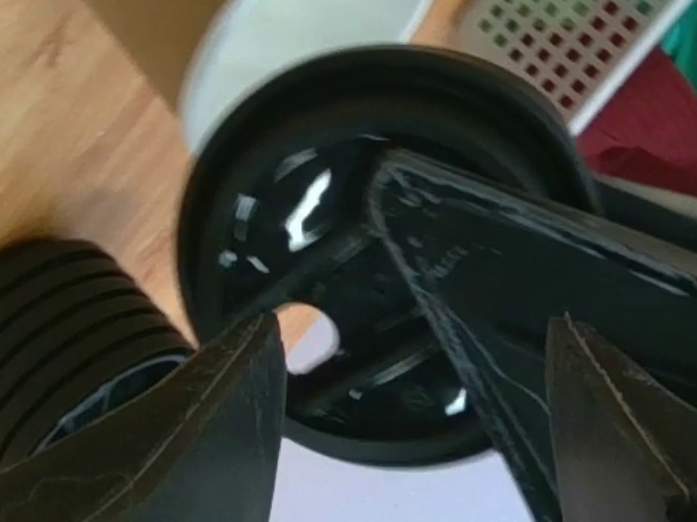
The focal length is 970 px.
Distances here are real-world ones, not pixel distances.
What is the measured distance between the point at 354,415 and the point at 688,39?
14.56 inches

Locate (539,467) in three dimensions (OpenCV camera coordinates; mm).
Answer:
(35, 37, 174)

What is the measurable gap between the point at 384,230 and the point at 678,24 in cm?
36.3

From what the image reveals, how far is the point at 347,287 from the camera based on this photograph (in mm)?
187

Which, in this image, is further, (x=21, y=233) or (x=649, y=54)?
(x=649, y=54)

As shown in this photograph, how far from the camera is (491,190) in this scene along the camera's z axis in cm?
16.5

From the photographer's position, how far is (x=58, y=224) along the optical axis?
40.7 centimetres

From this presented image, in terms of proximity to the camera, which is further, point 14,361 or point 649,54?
point 649,54

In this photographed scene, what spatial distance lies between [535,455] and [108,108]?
0.818ft

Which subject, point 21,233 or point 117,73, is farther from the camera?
point 21,233

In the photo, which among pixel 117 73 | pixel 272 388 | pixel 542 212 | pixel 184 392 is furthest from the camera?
pixel 117 73

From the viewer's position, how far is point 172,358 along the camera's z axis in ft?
1.258

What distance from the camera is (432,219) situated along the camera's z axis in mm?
168

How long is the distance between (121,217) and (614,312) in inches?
12.55

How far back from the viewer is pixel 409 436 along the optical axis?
0.193m

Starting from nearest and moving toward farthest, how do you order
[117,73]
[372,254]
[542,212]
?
[542,212]
[372,254]
[117,73]

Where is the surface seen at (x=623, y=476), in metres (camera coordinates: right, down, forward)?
(0.027, 0.021, 0.092)

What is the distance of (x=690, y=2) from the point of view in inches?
18.14

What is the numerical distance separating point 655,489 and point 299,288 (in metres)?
0.117

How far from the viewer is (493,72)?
181 mm

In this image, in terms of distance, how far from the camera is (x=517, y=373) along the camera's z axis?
0.171m

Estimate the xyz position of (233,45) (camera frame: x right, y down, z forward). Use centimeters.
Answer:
(-2.4, -4.7, 20.9)

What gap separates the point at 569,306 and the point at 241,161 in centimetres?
6.8
